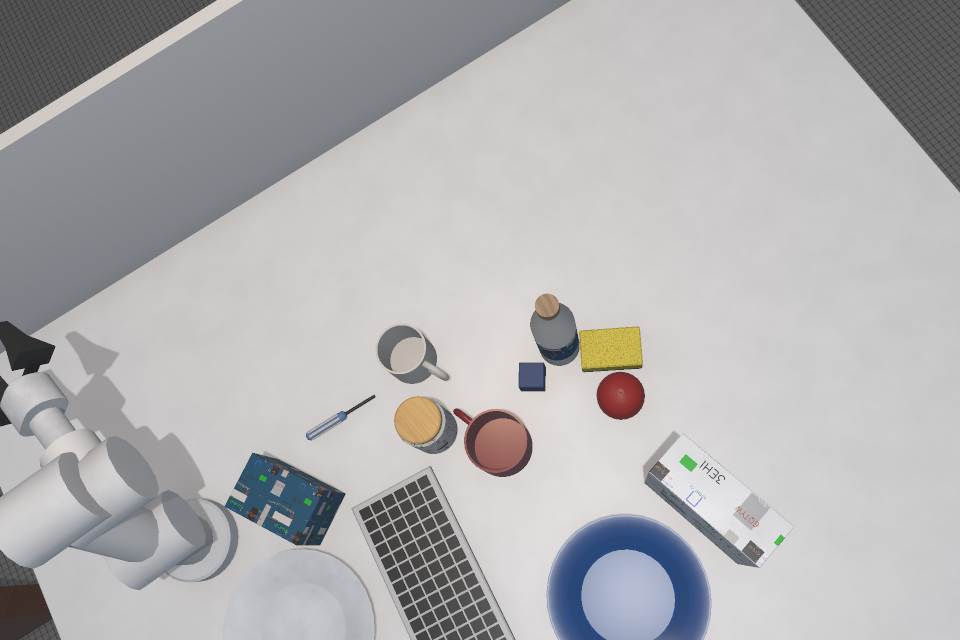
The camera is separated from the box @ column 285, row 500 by 1.20 m.
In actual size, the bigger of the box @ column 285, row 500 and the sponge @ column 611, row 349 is the box.
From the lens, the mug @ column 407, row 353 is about 1.32 m away.
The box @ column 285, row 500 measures 0.09 m across.
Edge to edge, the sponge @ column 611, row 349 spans 0.06 m.
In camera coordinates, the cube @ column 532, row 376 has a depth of 1.25 m.
